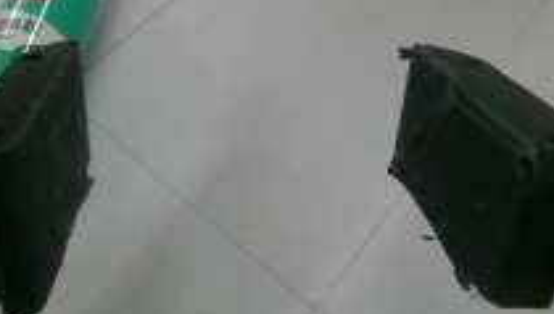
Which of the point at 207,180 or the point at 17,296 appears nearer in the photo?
the point at 17,296

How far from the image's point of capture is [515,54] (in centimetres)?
19.3

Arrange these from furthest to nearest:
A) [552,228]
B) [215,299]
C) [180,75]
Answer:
[180,75]
[215,299]
[552,228]

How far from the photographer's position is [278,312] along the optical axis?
0.467ft

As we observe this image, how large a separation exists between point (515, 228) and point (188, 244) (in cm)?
8.5

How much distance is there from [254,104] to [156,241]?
5.0cm

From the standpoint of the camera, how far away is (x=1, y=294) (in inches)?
3.27

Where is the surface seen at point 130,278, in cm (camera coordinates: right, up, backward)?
(-3.7, -3.0, -13.9)

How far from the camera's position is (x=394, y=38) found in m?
0.19

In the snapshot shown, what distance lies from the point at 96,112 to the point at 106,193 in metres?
0.03

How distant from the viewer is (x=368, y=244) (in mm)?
155

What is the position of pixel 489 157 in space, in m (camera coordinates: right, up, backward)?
(0.030, 0.000, -0.087)

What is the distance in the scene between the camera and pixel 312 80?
17.5 centimetres

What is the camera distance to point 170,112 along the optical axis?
16.2 centimetres

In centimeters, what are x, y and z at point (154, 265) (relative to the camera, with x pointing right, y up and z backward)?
(-3.1, -2.7, -14.2)

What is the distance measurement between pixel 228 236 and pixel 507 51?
0.363ft

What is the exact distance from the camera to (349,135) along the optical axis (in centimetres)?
16.8

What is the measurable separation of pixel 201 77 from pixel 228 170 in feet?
0.10

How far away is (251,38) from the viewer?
179 millimetres

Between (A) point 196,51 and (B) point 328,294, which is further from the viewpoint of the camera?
(A) point 196,51

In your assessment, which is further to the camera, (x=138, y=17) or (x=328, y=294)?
(x=138, y=17)

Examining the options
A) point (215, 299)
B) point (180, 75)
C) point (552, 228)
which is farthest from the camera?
point (180, 75)
